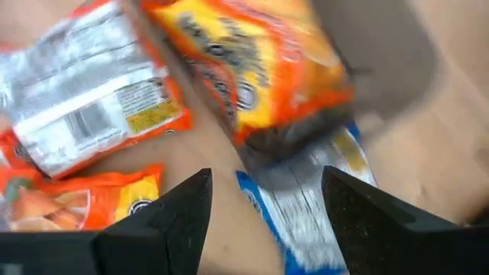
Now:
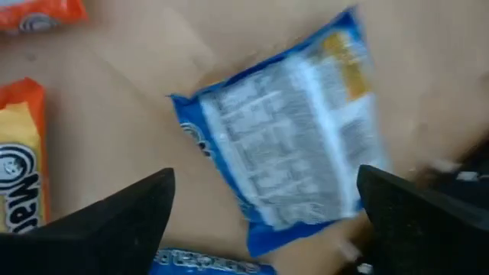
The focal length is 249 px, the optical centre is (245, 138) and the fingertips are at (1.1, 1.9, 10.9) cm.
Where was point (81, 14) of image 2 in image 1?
[189, 126]
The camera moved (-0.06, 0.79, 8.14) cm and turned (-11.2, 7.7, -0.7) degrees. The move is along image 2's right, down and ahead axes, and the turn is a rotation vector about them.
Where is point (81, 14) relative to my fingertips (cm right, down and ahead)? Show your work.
In image 1: (189, 126)
Lens distortion: small
Corrected for the turn = (189, 126) rotated by (11.2, -7.7, 0.7) degrees = (151, 74)
Shift in x = 151 − 81 = 70 px
Pixels from centre = 151 − 245 = -94 px
Depth = (focal length × move right − pixels from centre × move ahead) / shift = (249 × (-0.06) − (-94) × 8.14) / 70 = (-14.94 − (-765.16)) / 70 = 750.22 / 70 = 10.7 cm
Right of the camera ≈ -7.2 cm
Down from the camera ≈ -5.4 cm
From the fingertips = (right, down, depth) − fingertips = (-7.2, -5.4, 10.7) − (1.1, 1.9, 10.9) = (-8.3, -7.3, -0.2) cm
If I closed now, would that point be between the fingertips? no
